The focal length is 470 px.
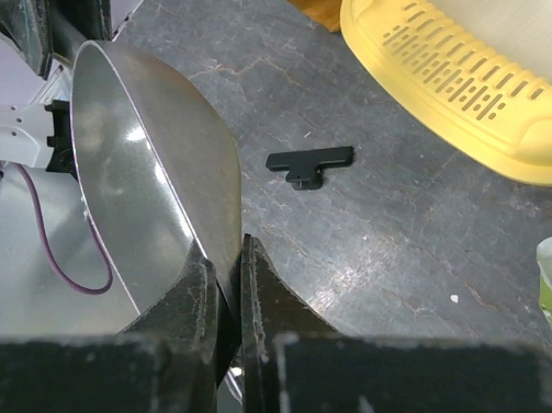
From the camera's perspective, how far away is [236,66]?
61.5 centimetres

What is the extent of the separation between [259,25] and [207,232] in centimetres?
54.8

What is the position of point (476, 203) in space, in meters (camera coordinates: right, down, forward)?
(0.179, -0.003, 0.440)

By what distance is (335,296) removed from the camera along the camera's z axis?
48.7 cm

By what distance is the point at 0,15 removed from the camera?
8.56 inches

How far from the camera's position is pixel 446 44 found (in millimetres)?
392

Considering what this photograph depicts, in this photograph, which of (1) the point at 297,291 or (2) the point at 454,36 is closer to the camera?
(2) the point at 454,36

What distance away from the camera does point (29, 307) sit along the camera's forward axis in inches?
28.47

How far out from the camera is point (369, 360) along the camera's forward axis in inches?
1.33

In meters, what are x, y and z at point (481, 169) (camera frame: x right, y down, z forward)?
(0.185, -0.034, 0.444)

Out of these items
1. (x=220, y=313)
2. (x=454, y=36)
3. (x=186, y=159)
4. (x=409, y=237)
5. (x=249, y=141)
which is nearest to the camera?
(x=220, y=313)

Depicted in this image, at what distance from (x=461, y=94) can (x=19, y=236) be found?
0.722 meters

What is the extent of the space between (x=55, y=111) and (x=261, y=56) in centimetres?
26.3

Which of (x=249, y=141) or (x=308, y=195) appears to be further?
(x=249, y=141)

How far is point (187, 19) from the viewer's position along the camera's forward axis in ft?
2.233

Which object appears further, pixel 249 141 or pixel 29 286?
pixel 29 286

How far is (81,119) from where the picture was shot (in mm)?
194

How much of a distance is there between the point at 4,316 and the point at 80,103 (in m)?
0.707

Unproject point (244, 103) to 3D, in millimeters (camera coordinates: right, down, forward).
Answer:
(-41, -131, 595)

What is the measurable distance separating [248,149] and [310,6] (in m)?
0.182

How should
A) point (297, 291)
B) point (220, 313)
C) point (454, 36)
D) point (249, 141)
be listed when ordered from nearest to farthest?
point (220, 313), point (454, 36), point (297, 291), point (249, 141)

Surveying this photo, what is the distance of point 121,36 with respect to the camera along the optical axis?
0.753 metres
